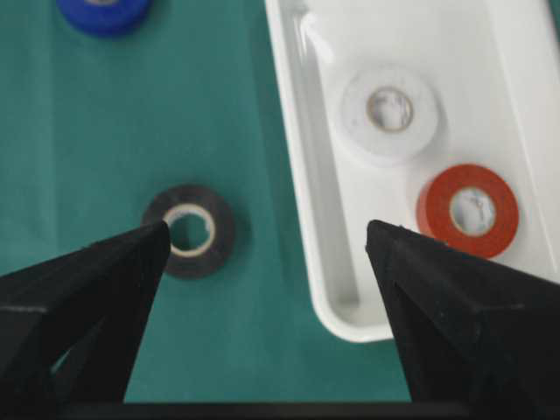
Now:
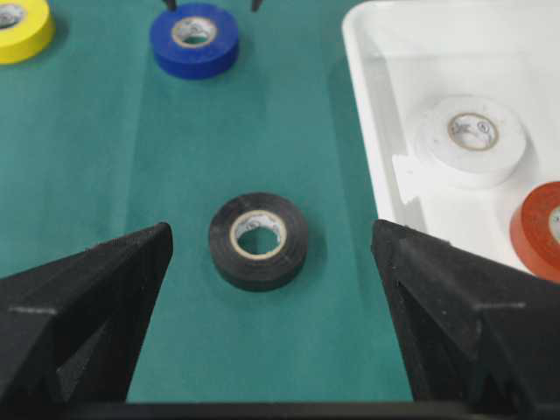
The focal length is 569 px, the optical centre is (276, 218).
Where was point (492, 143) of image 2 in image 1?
[407, 123]
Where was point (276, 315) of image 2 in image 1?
[208, 303]
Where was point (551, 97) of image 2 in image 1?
[466, 58]
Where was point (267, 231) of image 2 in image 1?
[195, 218]
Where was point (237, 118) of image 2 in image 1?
[157, 88]
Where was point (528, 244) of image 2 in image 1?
[429, 230]
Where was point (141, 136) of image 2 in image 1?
[56, 113]
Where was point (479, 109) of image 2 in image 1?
[398, 83]
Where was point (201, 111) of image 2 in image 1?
[118, 80]
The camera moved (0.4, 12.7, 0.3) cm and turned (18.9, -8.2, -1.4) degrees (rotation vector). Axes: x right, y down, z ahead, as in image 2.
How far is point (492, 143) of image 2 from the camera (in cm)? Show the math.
Same point in image 1: (407, 123)
Lens distortion: small
Without the rotation = (407, 123) rotated by (-18.9, 8.2, 1.4) degrees = (497, 317)
Shift in y = 317 - 143 = 174 px
Pixels from centre = 317 - 218 = 99 px
Depth = (focal length * move down - pixels from centre * move ahead) / shift = (569 * 12.7 - 99 * 0.3) / 174 = (7226.3 - 29.7) / 174 = 7196.6 / 174 = 41.4 cm
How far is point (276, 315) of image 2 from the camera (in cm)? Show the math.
Same point in image 1: (208, 303)
Lens distortion: small
Without the rotation = (208, 303) rotated by (-18.9, 8.2, 1.4) degrees = (283, 511)
Shift in y = 511 - 315 = 196 px
Pixels from centre = 511 - 218 = 293 px
Depth = (focal length * move down - pixels from centre * move ahead) / shift = (569 * 12.7 - 293 * 0.3) / 196 = (7226.3 - 87.9) / 196 = 7138.4 / 196 = 36.4 cm
